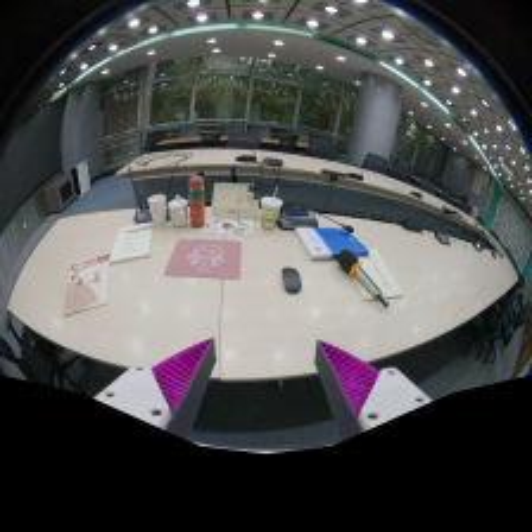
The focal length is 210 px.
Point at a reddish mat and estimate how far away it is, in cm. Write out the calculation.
Position in the image: (203, 257)
Edge pixels: (169, 260), (241, 260)
Span in pixels = 241 - 169 = 72 px
True span ≈ 25.9 cm
Depth = focal length * true span / span in pixels = 210 * 25.9 / 72 = 75.5 cm
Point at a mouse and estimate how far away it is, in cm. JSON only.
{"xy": [293, 281], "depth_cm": 65.2}
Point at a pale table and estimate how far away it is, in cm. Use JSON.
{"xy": [238, 321], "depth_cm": 54.0}
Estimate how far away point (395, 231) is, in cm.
112.9
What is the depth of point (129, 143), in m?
3.569
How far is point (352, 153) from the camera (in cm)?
370.1
